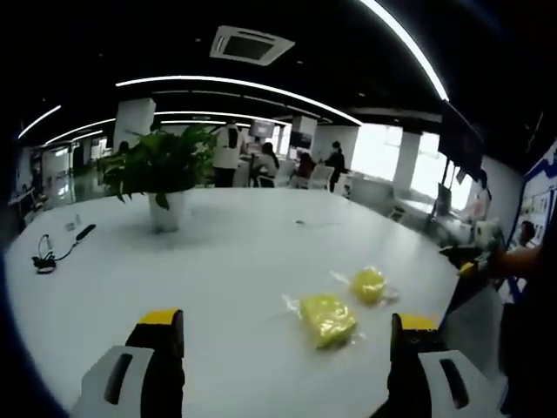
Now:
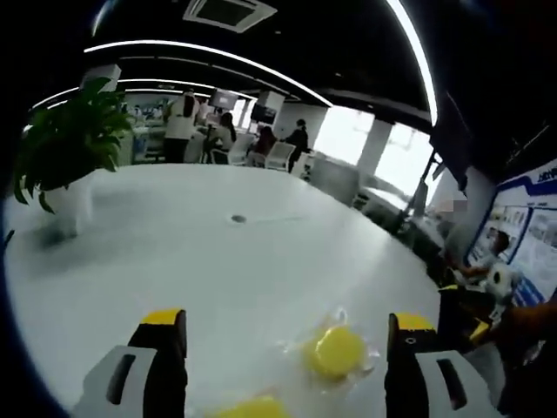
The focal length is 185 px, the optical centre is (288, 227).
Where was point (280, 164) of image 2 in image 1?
[322, 186]
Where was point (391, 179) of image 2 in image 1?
[426, 191]
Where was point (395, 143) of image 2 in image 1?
[425, 153]
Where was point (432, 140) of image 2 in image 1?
[440, 148]
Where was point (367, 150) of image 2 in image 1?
[401, 164]
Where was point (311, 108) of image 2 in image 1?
[343, 129]
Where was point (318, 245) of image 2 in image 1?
[357, 238]
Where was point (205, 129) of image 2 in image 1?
[248, 157]
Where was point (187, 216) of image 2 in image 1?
[264, 221]
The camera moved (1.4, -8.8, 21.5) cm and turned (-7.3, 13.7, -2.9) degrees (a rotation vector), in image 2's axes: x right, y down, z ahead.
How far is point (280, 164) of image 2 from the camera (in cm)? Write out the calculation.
In image 1: (322, 186)
Lens distortion: small
Corrected for the turn = (322, 186) rotated by (7.3, -13.7, 2.9) degrees = (280, 162)
Disparity in y = 162 - 164 = -2 px, too small to triangulate
Depth: about 305.0 cm
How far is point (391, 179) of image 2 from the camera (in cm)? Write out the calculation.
In image 1: (426, 191)
Lens distortion: too large to triangulate
Depth: about 398.7 cm
